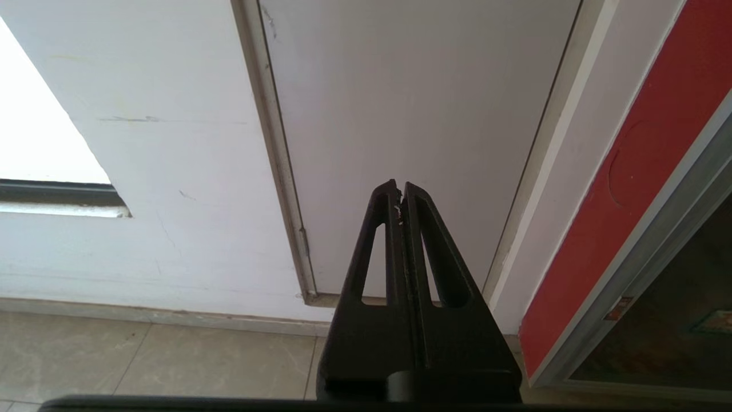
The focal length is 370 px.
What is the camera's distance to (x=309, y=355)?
1.18 meters

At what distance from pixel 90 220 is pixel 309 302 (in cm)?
61.9

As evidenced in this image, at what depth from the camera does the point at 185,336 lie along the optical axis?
1.23 metres

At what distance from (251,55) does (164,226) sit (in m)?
0.53

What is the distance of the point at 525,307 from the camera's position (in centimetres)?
100.8

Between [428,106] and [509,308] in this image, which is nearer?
[428,106]

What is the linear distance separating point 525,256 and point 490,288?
17.9 centimetres

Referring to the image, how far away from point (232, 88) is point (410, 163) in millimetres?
366

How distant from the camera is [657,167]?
0.54m

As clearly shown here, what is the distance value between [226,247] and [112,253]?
35.6cm

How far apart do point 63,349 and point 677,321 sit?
168.1 centimetres

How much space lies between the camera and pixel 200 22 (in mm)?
585

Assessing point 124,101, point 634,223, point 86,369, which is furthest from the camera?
point 86,369

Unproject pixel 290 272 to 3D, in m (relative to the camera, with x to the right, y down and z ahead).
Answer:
(-0.208, 0.175, 1.013)

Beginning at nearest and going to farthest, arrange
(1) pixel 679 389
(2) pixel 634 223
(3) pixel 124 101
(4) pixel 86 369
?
(2) pixel 634 223
(3) pixel 124 101
(1) pixel 679 389
(4) pixel 86 369

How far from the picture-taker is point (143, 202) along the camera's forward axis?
87.7 centimetres

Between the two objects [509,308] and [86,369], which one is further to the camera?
[86,369]

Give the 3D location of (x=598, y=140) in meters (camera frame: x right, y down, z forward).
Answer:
(0.412, -0.121, 0.657)

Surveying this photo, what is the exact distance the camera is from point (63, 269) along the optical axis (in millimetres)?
1111

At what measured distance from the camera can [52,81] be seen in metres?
0.68

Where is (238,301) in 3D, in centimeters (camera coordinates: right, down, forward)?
(-39.5, 28.6, 113.8)

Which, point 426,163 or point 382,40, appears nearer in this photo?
point 382,40

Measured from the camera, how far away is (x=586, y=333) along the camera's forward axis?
0.76 meters
